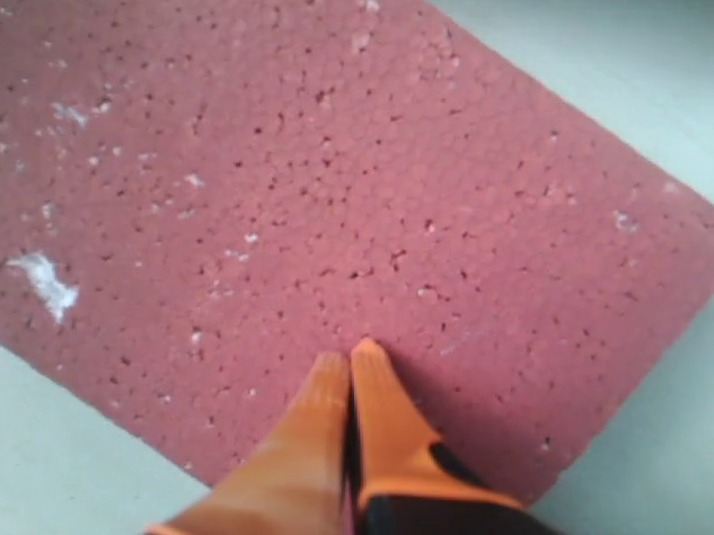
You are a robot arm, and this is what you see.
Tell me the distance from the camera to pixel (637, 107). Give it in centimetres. 15.8 cm
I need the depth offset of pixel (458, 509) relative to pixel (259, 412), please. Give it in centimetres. -6.1 cm
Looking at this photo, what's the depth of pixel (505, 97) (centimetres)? 10.7 cm
